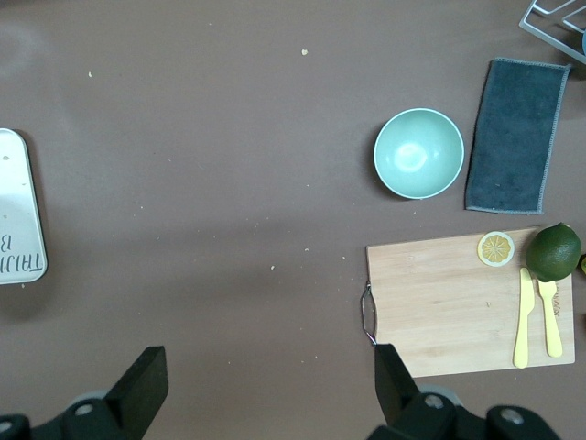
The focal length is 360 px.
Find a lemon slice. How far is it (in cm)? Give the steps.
Position in the image: (495, 249)
Edge pixels: (477, 248), (514, 248)
Apparent size = 514 - 477 = 37 px
Actual size ~ 5.9 cm
Distance = focal length * actual size / apparent size = 360 * 5.9 / 37 = 57.4 cm
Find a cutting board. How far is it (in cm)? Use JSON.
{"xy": [446, 306], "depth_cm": 59.1}
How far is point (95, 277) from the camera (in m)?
0.624
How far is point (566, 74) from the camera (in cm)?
54.7
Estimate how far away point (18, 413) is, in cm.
66.0
